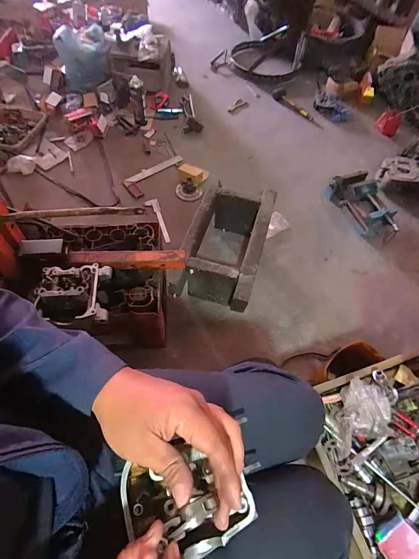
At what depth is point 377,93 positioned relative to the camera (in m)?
1.81

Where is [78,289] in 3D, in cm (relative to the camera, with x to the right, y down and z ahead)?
(-28.7, 2.1, 68.0)

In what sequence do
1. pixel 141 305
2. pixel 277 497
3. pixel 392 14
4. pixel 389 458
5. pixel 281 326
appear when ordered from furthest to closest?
1. pixel 392 14
2. pixel 281 326
3. pixel 141 305
4. pixel 389 458
5. pixel 277 497

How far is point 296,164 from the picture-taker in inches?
61.94

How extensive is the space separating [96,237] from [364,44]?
2.27 m

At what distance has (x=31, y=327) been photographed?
305 mm

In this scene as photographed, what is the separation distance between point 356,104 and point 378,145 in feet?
1.90

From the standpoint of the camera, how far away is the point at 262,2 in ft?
6.00

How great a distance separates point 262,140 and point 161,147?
514mm

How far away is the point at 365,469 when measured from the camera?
604mm

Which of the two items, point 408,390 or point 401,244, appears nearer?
point 408,390

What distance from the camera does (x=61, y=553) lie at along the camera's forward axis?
271mm

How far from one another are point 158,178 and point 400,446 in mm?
1314

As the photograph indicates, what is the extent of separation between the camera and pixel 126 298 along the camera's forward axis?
0.80 m

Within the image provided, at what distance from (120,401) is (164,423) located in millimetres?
44

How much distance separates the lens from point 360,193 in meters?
1.32

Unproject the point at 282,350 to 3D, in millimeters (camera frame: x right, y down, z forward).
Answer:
(244, 239, 1042)

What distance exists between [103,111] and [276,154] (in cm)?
95.9

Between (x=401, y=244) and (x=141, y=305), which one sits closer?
(x=141, y=305)

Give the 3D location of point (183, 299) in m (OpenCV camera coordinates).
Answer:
(-0.091, 0.071, 1.104)

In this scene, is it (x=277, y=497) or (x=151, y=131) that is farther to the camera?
(x=151, y=131)

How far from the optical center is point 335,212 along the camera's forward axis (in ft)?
4.30

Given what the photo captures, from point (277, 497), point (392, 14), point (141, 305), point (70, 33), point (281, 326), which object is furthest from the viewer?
point (392, 14)
